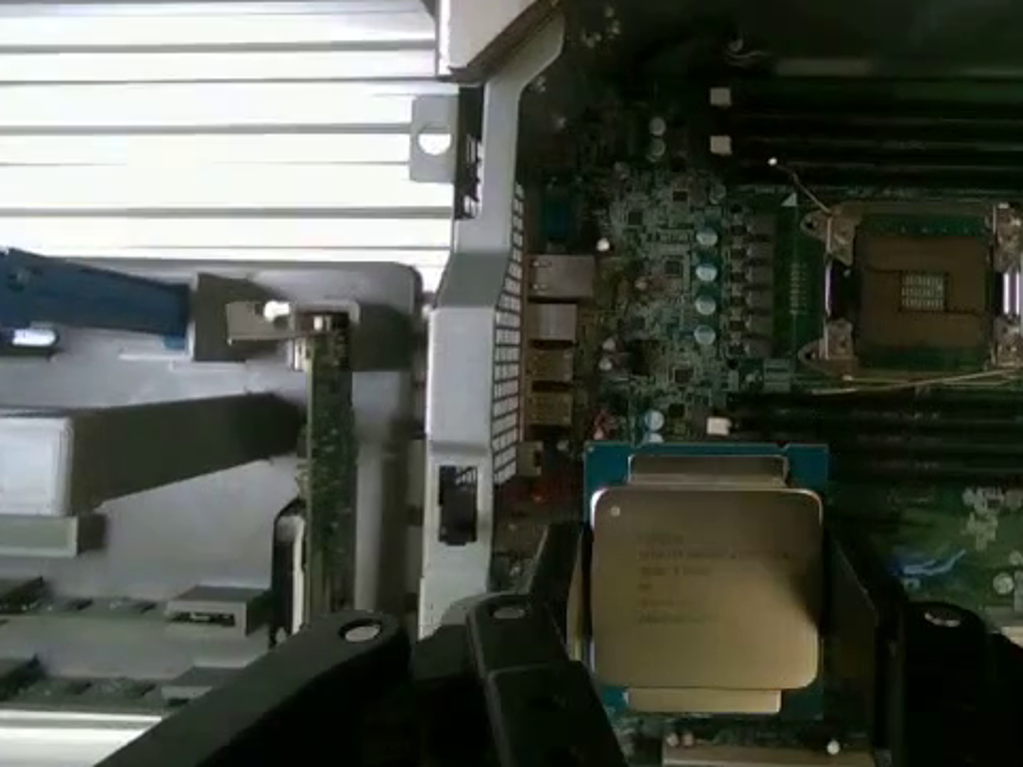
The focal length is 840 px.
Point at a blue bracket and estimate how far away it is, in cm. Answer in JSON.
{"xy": [11, 287], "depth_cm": 25.5}
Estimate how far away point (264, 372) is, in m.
0.380
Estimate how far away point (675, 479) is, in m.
0.140
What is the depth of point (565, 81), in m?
0.264
